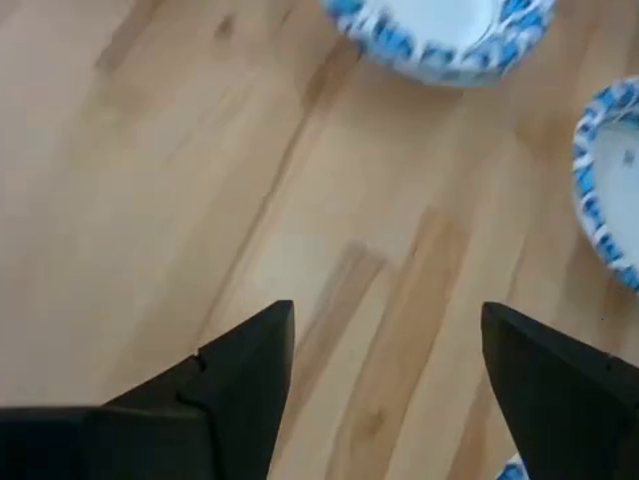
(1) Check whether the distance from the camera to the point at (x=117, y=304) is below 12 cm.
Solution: No.
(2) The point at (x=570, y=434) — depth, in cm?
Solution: Around 6.7 cm.
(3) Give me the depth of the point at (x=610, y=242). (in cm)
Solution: Around 32.2 cm.
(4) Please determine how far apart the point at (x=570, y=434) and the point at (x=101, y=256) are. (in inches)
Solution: Around 9.8 in.
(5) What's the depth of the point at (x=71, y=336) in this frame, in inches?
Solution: Around 9.6 in.
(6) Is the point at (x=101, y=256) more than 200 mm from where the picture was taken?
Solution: Yes.
